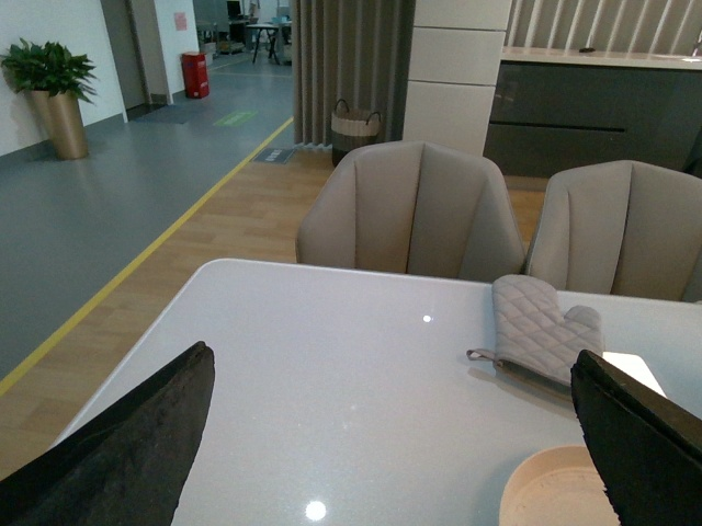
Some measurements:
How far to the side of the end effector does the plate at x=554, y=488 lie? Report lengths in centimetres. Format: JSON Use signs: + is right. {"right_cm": 19.4}
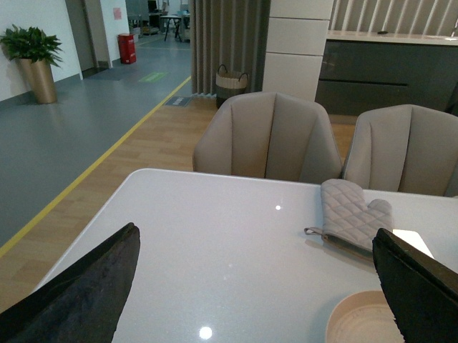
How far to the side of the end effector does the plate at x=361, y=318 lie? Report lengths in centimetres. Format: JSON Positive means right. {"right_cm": 19.4}
